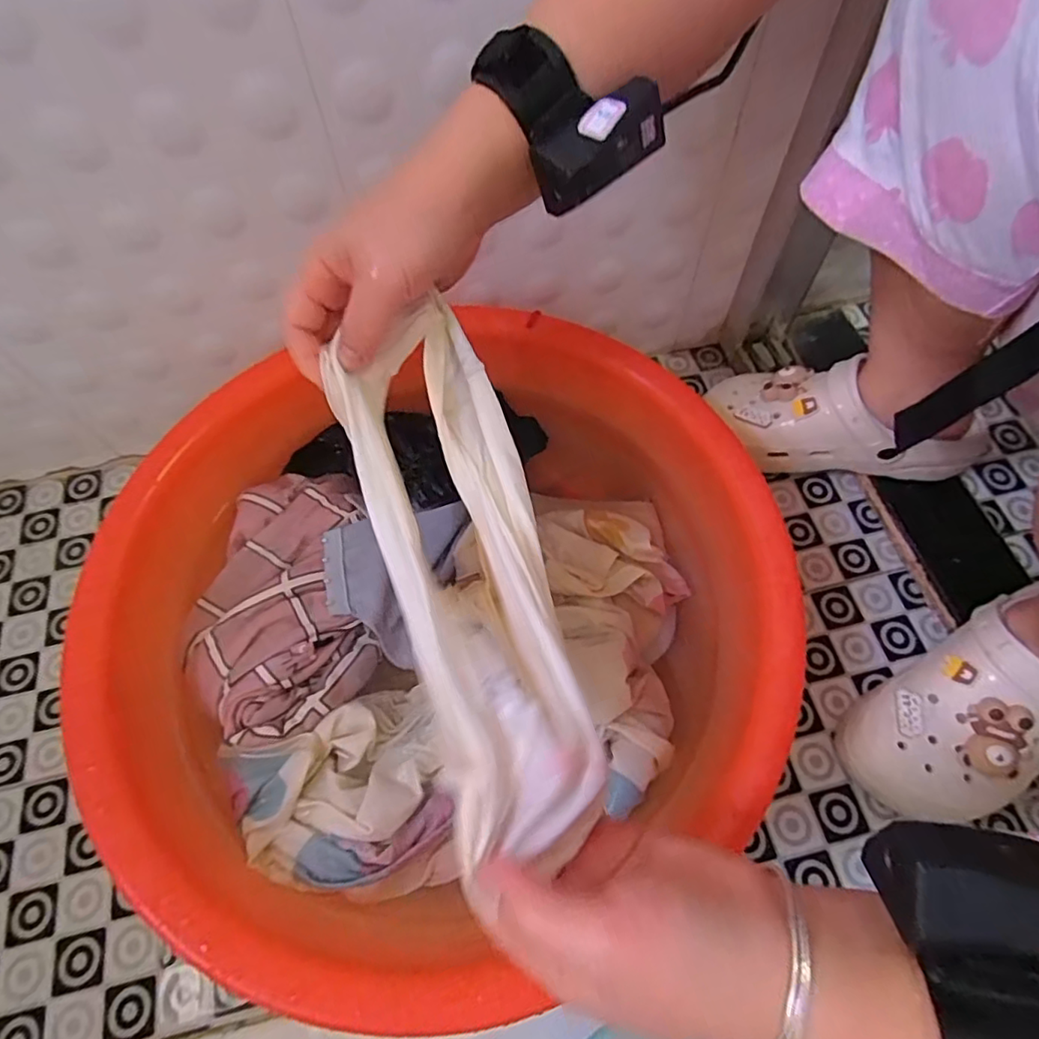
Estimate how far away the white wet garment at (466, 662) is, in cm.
28.4
